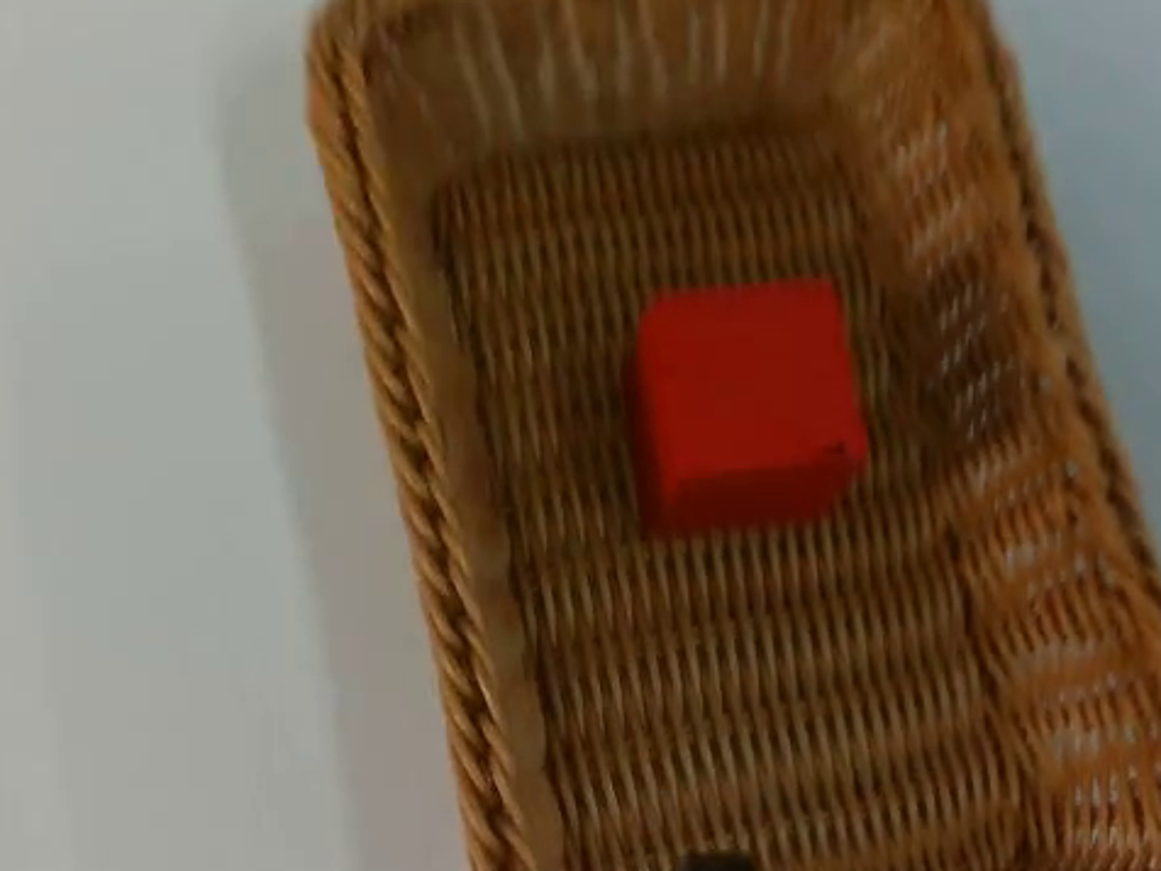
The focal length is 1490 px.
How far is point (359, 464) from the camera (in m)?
0.424
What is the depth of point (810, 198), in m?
0.455
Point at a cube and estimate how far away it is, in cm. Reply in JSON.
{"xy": [747, 403], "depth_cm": 37.1}
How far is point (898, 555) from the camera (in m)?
0.425
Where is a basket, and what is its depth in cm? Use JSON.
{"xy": [393, 420], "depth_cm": 35.8}
